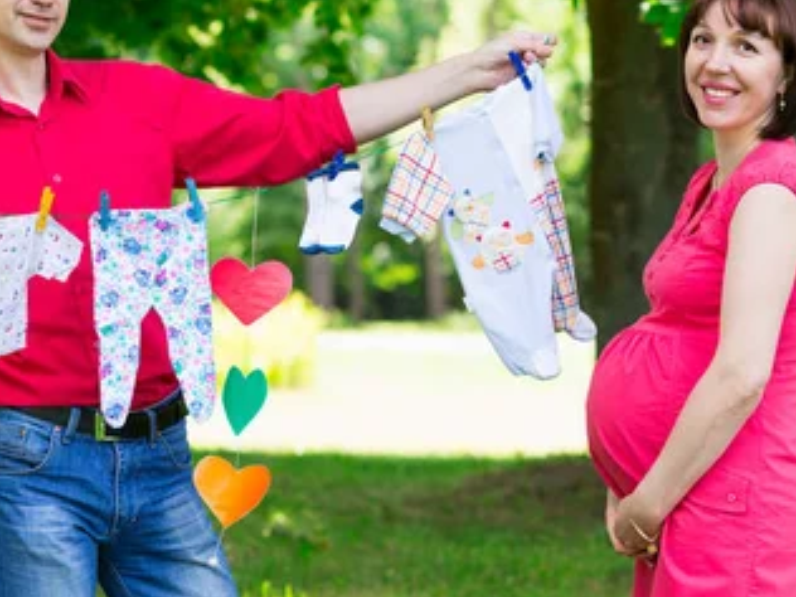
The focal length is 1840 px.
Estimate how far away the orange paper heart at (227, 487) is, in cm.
434.0
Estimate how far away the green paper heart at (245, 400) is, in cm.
419.5
